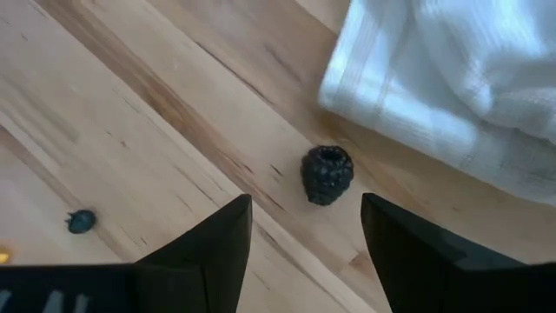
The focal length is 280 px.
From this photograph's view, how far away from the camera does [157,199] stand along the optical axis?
0.164 m

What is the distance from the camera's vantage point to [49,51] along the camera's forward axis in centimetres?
16.7

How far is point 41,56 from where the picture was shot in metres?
0.169

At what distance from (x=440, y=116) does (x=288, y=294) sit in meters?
0.115

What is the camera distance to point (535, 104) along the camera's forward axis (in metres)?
0.090

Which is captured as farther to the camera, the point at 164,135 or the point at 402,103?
the point at 164,135

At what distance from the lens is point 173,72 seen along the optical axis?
0.146m

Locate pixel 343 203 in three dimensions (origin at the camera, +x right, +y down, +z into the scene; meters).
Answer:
(0.028, 0.022, 0.133)

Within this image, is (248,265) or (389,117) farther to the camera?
(248,265)

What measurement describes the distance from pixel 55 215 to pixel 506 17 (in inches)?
10.37

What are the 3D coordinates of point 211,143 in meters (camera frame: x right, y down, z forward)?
(-0.038, -0.007, 0.147)

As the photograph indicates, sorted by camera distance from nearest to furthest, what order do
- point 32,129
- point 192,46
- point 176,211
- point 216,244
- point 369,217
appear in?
point 216,244
point 369,217
point 192,46
point 176,211
point 32,129

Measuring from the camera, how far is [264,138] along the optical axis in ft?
0.454

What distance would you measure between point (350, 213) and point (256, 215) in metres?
0.048

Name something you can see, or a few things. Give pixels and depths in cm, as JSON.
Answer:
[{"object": "blackberry", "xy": [327, 174], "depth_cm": 11.4}, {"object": "white checked cloth", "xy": [452, 78], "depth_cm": 10.1}]

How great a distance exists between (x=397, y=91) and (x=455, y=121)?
0.96 inches

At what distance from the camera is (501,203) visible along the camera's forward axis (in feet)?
0.378

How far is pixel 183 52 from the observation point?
0.143 metres
